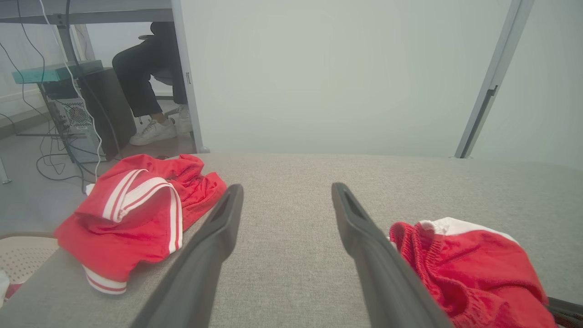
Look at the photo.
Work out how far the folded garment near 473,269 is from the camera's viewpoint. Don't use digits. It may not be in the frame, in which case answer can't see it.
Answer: twenty centimetres
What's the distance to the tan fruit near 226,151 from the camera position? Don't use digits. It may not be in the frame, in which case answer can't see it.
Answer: can't see it
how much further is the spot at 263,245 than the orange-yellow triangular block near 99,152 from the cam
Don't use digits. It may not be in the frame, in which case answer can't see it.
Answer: can't see it
